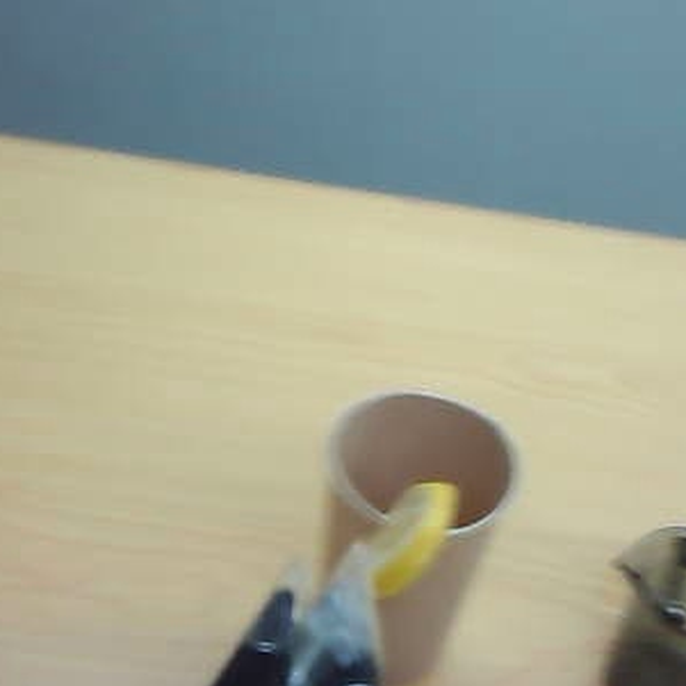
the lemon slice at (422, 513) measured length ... 1.6 in.
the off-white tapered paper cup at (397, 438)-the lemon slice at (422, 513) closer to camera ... The lemon slice.
